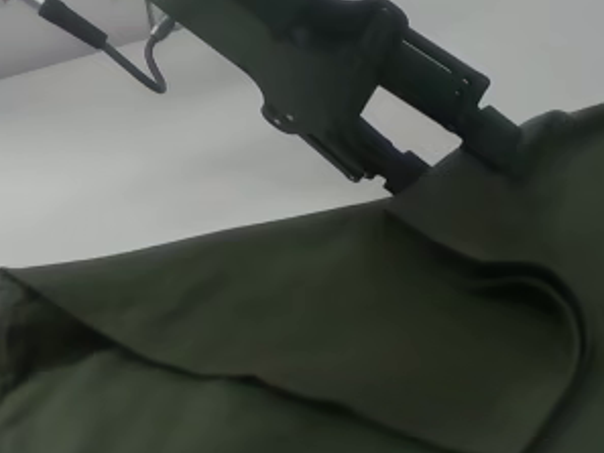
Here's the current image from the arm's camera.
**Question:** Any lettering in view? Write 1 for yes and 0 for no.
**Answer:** 0

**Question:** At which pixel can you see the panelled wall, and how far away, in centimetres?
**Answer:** Panelled wall not visible.

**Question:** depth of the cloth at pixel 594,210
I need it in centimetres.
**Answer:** 51

